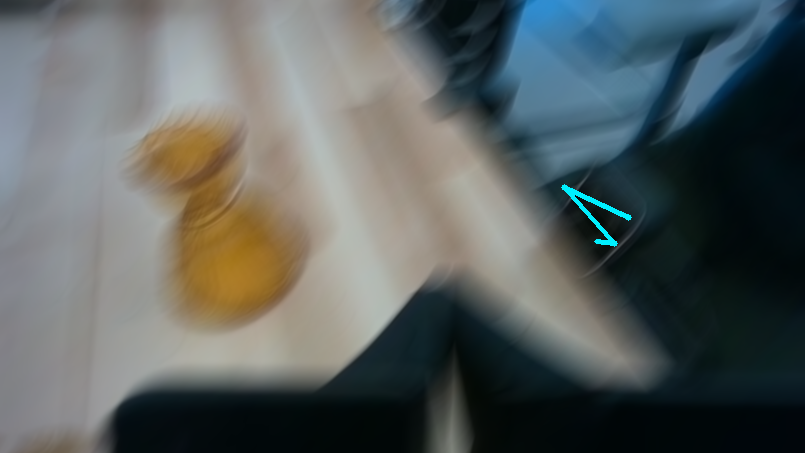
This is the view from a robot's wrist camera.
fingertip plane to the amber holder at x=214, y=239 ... 9.3 centimetres.
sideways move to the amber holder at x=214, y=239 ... 10.6 centimetres left.
